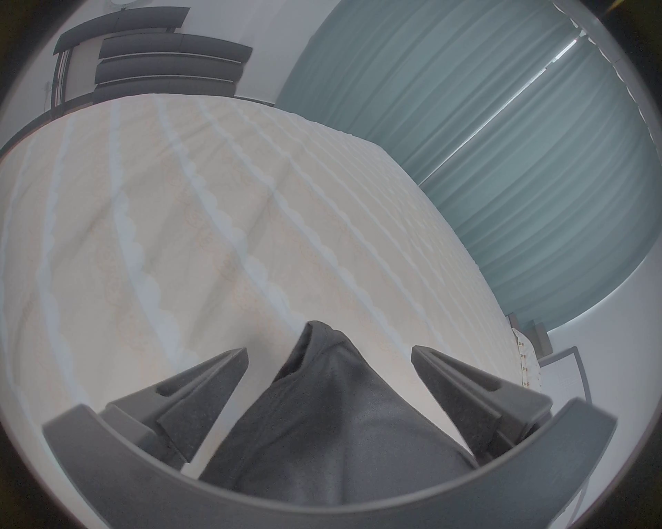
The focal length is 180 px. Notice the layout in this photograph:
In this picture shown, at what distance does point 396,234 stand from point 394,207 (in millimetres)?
117

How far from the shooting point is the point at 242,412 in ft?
0.267

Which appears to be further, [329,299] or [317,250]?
[317,250]

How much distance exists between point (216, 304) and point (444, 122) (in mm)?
1495

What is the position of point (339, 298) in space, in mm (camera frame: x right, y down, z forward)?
(11, 32, 171)

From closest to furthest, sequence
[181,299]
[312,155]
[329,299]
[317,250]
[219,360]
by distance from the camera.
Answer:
[219,360], [181,299], [329,299], [317,250], [312,155]

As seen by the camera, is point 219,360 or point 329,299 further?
point 329,299

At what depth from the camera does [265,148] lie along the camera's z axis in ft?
0.775

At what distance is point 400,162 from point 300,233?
132.2cm

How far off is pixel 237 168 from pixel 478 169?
137.9 centimetres

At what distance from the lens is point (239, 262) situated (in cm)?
13.1

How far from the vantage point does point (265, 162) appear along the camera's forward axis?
217mm

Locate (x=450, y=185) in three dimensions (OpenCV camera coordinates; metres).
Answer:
(0.831, -0.547, 1.018)

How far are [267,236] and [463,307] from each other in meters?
0.460

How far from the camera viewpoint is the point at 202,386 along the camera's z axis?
0.052 m

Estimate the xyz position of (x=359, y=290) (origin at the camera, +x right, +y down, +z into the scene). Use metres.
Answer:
(0.034, 0.028, 0.192)

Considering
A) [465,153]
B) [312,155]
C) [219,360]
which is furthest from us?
[465,153]

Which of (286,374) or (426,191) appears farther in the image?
(426,191)

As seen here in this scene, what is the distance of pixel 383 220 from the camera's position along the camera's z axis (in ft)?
1.074

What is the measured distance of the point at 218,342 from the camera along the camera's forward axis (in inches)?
3.81

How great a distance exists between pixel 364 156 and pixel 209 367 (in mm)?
653

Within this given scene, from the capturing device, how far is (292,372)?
112 millimetres

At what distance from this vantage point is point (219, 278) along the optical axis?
0.117 m
